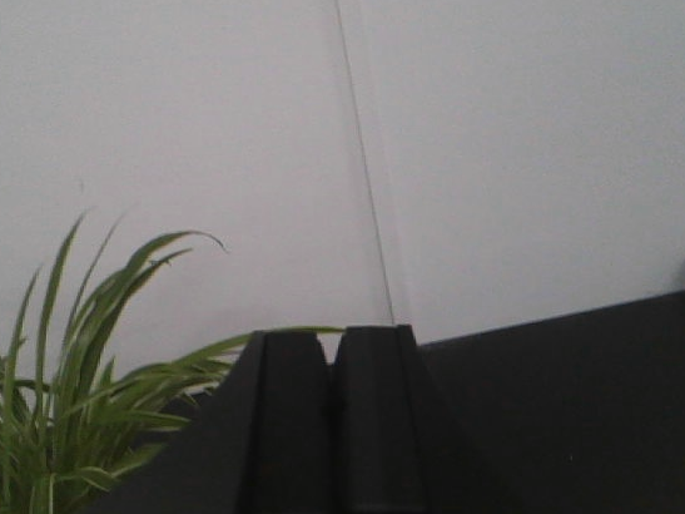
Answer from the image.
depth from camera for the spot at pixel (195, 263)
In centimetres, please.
82.6 cm
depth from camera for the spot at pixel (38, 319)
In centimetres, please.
81.3 cm
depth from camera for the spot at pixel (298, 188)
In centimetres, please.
80.7 cm
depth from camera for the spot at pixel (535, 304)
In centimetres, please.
90.8 cm
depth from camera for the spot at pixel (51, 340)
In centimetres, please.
83.2 cm
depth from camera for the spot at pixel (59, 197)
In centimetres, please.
77.5 cm
